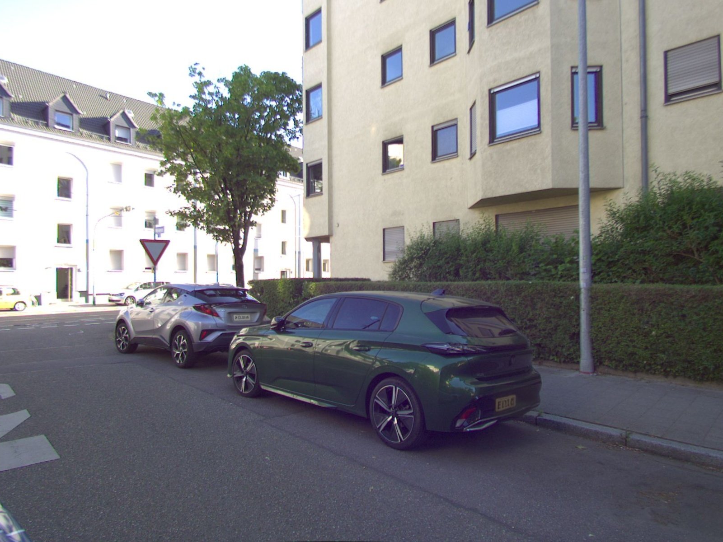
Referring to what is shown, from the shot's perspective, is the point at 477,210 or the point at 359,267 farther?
the point at 359,267

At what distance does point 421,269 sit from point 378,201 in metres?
3.60

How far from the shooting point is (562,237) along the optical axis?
10.5m

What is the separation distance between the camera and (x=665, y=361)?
20.9 feet

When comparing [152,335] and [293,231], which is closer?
[152,335]

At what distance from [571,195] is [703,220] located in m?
3.52

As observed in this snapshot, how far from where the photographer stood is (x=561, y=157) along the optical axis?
9.56 metres

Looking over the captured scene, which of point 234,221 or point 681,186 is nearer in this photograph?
point 681,186

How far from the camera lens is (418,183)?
43.5ft

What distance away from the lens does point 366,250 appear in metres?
14.8

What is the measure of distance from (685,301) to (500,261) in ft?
11.8

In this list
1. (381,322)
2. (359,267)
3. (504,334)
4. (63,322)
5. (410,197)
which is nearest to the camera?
(504,334)

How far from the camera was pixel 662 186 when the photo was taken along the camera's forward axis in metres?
7.56

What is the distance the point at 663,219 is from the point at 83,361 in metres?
10.6

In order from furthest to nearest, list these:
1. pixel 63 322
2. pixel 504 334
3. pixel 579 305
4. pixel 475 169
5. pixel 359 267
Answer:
1. pixel 63 322
2. pixel 359 267
3. pixel 475 169
4. pixel 579 305
5. pixel 504 334

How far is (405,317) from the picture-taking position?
14.2 ft

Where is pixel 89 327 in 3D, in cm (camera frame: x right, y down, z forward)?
(-957, 194, 1535)

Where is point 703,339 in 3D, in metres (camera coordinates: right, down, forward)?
(4.35, 0.85, 6.01)

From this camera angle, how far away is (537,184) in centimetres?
977

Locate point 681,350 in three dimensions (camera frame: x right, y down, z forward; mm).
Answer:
(4205, 1015, 6205)

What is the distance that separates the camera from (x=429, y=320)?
4204mm

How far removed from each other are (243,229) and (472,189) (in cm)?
1120

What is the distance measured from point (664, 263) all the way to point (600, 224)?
9.40 feet
